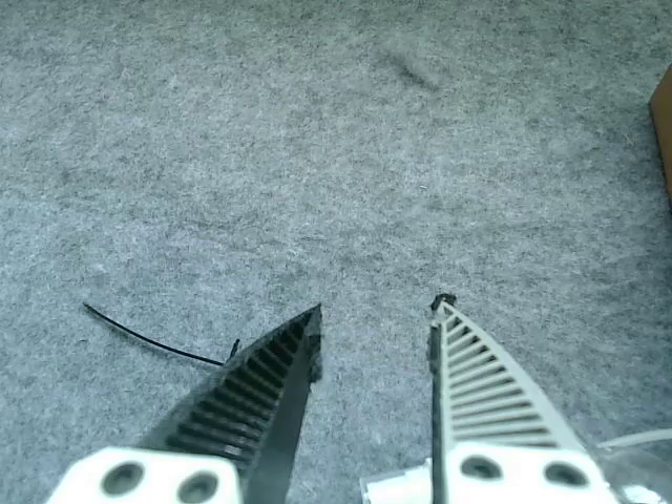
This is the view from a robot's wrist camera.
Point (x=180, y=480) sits 7.3 cm from the camera.
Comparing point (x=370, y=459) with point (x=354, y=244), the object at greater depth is point (x=354, y=244).
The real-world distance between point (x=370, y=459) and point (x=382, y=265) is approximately 7.7 cm.
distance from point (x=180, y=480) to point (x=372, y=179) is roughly 16.9 cm
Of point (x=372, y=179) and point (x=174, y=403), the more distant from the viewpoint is point (x=372, y=179).
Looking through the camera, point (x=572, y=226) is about 20.4 cm away.
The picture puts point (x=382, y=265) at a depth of 20.5 cm.
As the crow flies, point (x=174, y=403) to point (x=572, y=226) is 18.2 cm.
